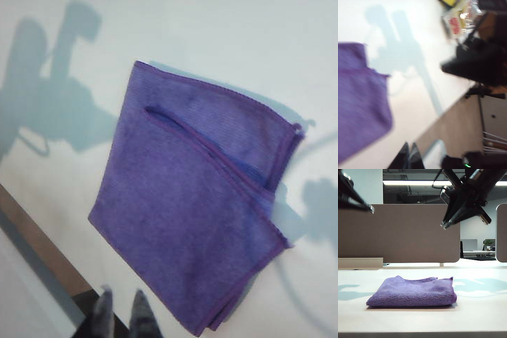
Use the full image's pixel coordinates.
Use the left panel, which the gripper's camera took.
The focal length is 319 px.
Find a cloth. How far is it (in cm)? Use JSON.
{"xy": [196, 212], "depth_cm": 23.8}
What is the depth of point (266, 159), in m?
0.210
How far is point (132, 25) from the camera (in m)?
0.287
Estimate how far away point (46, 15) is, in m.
0.361
